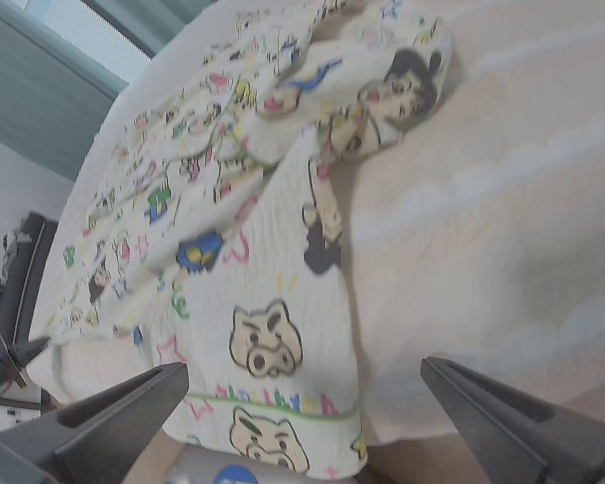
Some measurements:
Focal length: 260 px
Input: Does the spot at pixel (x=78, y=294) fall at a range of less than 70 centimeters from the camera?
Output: Yes
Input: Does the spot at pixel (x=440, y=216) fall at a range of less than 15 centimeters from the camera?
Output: Yes
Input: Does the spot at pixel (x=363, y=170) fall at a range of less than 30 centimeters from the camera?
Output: Yes
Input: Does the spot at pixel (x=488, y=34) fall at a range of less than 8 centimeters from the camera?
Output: No
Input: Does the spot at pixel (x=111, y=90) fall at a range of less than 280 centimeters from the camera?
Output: Yes
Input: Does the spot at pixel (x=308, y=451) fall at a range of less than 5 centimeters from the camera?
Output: No
